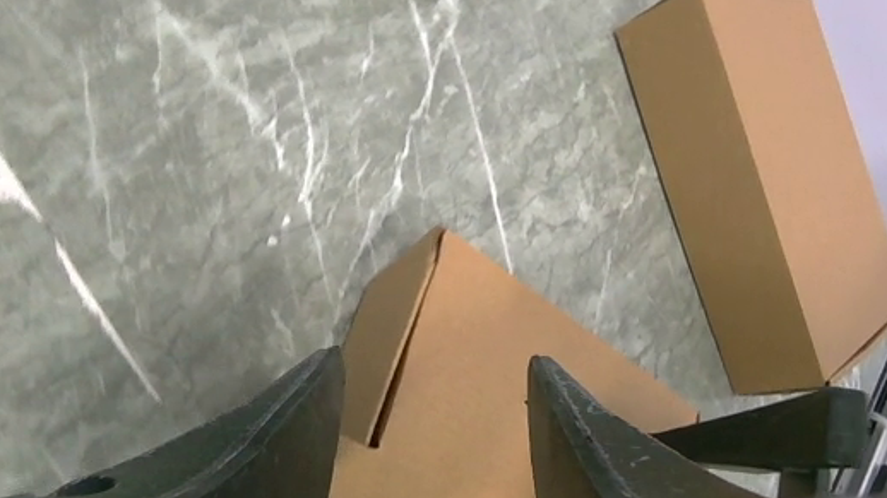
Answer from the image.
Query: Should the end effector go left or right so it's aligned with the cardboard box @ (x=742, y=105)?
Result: Right
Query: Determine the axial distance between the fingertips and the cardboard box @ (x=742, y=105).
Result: 26.3 centimetres
